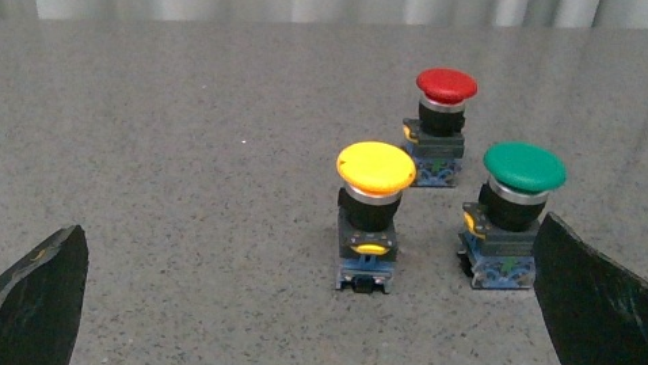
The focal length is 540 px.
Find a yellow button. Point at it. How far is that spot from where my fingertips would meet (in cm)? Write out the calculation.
Where the fingertips would meet: pixel (299, 238), depth: about 10.2 cm
Yellow button: pixel (374, 167), depth: about 26.7 cm
Ahead = object depth - fingertip depth = 26.7 - 10.2 = 16.5 cm
Right of the fingertips: about 5.2 cm
Down from the fingertips: about 0.0 cm
Straight-line distance = sqrt(ahead^2 + right^2 + down^2) = sqrt(16.5^2 + 5.2^2 + 0.0^2) = 17.3 cm
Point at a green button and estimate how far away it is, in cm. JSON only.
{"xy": [530, 170], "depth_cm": 26.3}
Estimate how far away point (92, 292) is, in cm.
28.8
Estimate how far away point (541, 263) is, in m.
0.097
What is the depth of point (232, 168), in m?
0.392
